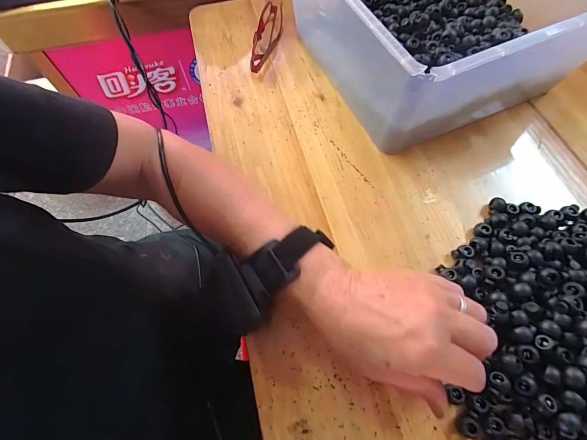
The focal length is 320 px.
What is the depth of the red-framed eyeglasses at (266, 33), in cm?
45.9
